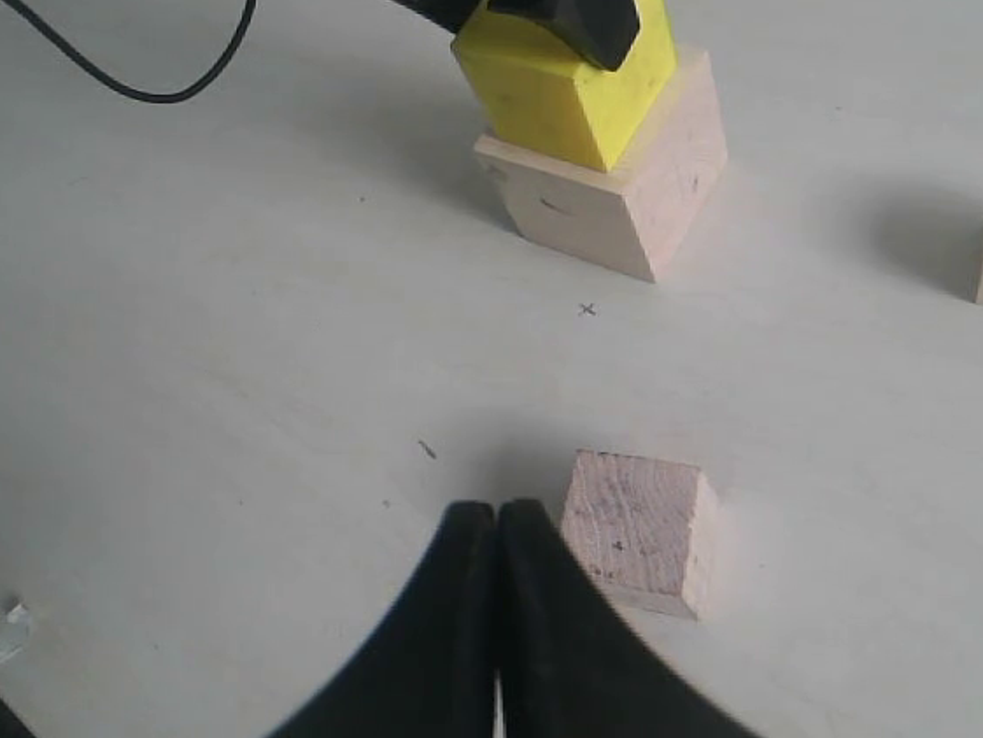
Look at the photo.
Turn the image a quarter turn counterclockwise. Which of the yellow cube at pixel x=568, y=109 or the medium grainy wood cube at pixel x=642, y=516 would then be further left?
the yellow cube
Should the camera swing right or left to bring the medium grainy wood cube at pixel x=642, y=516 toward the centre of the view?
right
